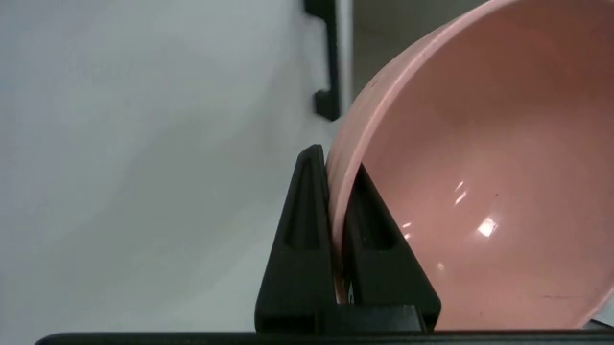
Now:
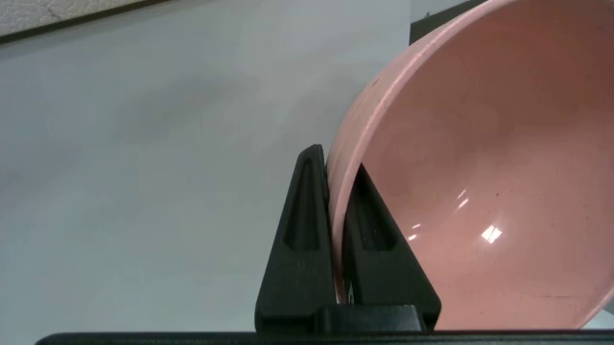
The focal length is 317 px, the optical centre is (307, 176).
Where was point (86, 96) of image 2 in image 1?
out of view
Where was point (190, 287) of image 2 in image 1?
[124, 202]
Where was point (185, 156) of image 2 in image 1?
[89, 45]
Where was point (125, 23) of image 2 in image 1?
out of view
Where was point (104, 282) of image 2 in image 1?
[16, 191]
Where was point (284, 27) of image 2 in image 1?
out of view
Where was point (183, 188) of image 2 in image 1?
[94, 85]
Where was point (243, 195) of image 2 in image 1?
[169, 101]
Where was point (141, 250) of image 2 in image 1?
[56, 156]
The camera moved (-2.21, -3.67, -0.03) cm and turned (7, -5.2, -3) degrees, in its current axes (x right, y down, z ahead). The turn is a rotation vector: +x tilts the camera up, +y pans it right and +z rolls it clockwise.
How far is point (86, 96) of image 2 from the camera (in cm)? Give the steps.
In image 1: out of view, so can't triangulate
Depth: about 12.2 cm
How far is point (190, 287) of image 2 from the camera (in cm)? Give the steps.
In image 1: (124, 202)
Lens distortion: small
With the camera's turn undone = (124, 202) rotated by (-7, 5.2, 3) degrees = (156, 231)
Shift in y = 231 - 287 = -56 px
Pixels from centre = 231 - 176 = 55 px
Depth = (focal length * move down - pixels from centre * move ahead) / shift = (317 * (-3.67) - 55 * (-0.03)) / (-56) = (-1163.39 - (-1.65)) / (-56) = -1161.74 / (-56) = 20.7 cm
